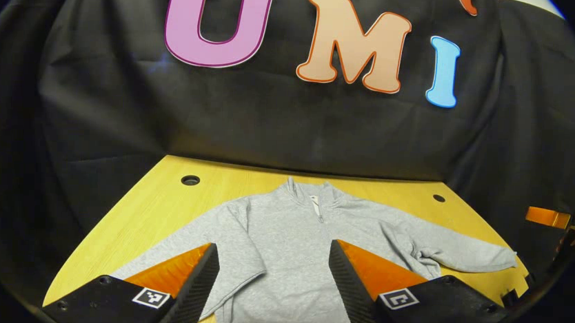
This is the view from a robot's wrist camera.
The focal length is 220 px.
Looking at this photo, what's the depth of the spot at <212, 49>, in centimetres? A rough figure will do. 45 cm.
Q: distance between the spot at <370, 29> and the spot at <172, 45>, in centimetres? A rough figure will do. 52 cm.
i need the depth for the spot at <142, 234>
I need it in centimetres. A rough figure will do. 33 cm.
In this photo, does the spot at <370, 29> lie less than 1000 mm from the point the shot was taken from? Yes.
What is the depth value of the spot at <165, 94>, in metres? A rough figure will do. 0.51 m.
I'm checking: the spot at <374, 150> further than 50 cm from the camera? Yes.
